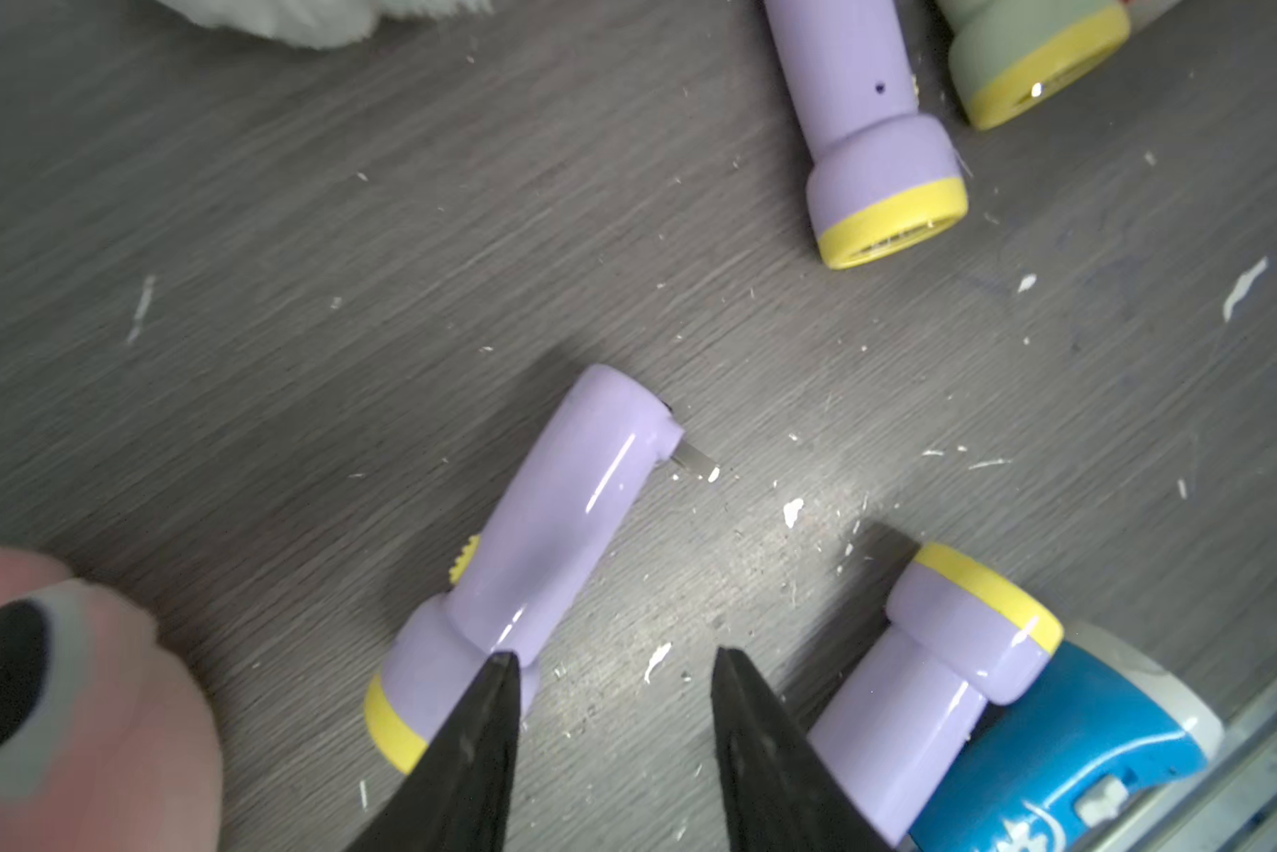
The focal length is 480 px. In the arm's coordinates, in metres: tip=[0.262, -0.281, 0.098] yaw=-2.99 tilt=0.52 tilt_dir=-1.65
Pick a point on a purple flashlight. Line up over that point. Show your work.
Purple flashlight: pixel (540, 530)
Going straight down, the gripper lands at: (588, 596)
Offset right in the image ~ -0.014 m
Offset up in the image ~ 0.020 m
Image right, in the arm's axes = (cos(yaw), sin(yaw)) = (cos(-2.99), sin(-2.99)) = (-0.989, -0.151)
Image up, in the arm's axes = (-sin(yaw), cos(yaw)) = (0.151, -0.989)
Move = offset right * image right + offset up * image up = -0.014 * (-0.989, -0.151) + 0.020 * (0.151, -0.989) = (0.017, -0.018) m
Target = tip + move = (0.262, -0.281) + (0.017, -0.018) = (0.279, -0.299) m
Distance to move = sqrt(0.017**2 + (-0.018)**2) = 0.025 m
Lined up to begin with (within 0.02 m)? 0.025 >= 0.02, so no
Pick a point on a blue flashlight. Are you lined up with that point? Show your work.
Blue flashlight: pixel (1065, 743)
Going straight down, the gripper lands at: (588, 596)
Offset right in the image ~ 0.164 m
Offset up in the image ~ -0.054 m
Image right, in the arm's axes = (cos(yaw), sin(yaw)) = (cos(-2.99), sin(-2.99)) = (-0.989, -0.151)
Image up, in the arm's axes = (-sin(yaw), cos(yaw)) = (0.151, -0.989)
Move = offset right * image right + offset up * image up = 0.164 * (-0.989, -0.151) + (-0.054) * (0.151, -0.989) = (-0.170, 0.029) m
Target = tip + move = (0.262, -0.281) + (-0.170, 0.029) = (0.092, -0.252) m
Distance to move = sqrt((-0.170)**2 + 0.029**2) = 0.172 m
Lined up (within 0.02 m)? 0.172 >= 0.02, so no
